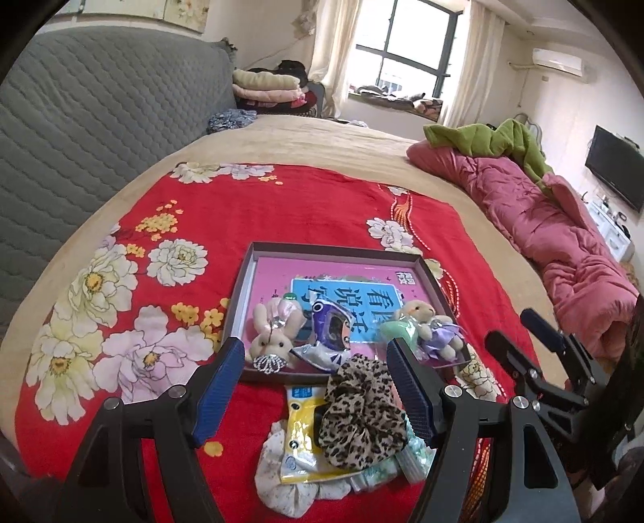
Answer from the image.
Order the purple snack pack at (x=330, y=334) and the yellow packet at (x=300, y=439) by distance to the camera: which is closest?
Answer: yellow packet
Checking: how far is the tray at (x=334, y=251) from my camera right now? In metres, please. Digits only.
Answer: 0.414
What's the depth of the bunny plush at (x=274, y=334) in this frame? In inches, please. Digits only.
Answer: 10.1
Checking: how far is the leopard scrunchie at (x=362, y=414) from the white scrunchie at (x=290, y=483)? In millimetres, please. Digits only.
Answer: 92
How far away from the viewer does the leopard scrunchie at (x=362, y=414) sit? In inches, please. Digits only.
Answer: 7.5
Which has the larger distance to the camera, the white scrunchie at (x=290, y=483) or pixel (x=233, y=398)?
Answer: pixel (x=233, y=398)
